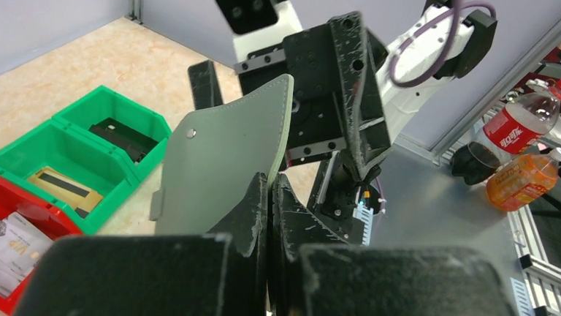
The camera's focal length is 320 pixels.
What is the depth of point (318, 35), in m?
0.23
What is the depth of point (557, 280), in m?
0.72
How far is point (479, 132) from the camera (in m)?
0.85
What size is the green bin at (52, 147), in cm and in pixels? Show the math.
Real size ≈ 18.4 cm
Edge pixels: (20, 137), (121, 204)
Apparent size = √((121 - 20)² + (204 - 137)²) = 121 px
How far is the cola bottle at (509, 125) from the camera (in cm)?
74.9
